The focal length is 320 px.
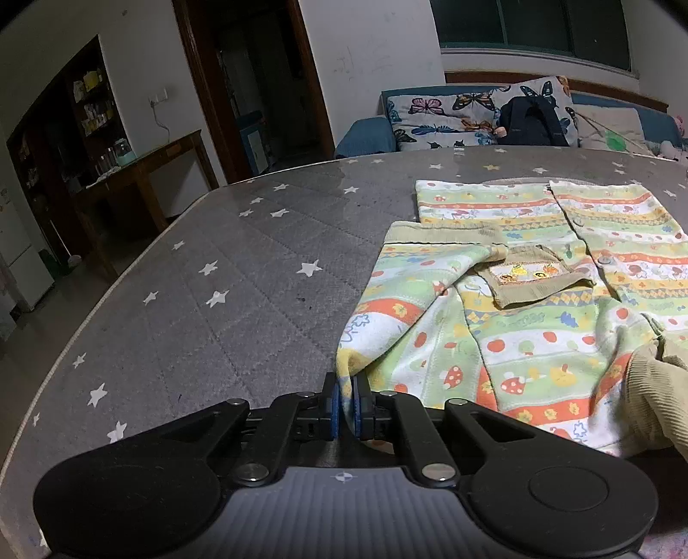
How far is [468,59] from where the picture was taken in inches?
65.67

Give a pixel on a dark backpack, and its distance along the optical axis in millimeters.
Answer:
[531, 120], 1142 millimeters

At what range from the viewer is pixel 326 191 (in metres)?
0.43

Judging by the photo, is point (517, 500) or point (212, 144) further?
point (212, 144)

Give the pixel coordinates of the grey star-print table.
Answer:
(224,266)

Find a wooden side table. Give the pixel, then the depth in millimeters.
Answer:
[146,171], 1447 millimeters

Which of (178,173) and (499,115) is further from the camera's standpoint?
(178,173)

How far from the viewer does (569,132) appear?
4.297 feet

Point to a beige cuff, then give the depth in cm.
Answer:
[443, 234], 26.1 cm

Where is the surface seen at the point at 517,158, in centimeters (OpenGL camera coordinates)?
(27.2, 23.1, -42.2)

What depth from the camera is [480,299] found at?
0.634 feet

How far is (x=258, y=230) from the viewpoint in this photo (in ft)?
1.22

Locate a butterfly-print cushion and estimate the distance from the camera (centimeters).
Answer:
[465,113], 142.4 centimeters

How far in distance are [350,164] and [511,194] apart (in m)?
0.29

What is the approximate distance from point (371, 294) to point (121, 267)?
106.65 inches

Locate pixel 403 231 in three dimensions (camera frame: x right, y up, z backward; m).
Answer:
(0.046, 0.060, -0.263)

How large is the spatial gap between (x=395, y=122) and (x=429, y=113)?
0.20 metres

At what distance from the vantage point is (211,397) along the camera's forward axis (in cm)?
18.8

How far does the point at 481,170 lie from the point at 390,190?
0.14m

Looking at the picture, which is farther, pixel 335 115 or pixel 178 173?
pixel 178 173

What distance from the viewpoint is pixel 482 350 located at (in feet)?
0.53

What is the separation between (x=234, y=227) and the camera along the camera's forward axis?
0.40 m
